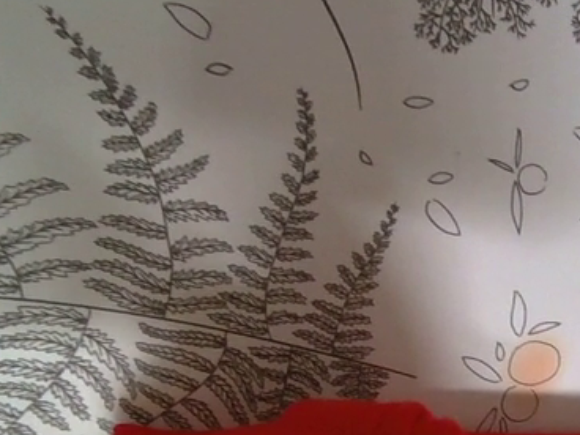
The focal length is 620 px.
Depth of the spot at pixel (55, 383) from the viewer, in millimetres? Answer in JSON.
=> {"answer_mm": 120}
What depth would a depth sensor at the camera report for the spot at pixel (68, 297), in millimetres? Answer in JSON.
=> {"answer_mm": 117}
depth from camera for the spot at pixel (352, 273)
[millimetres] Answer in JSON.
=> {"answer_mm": 123}
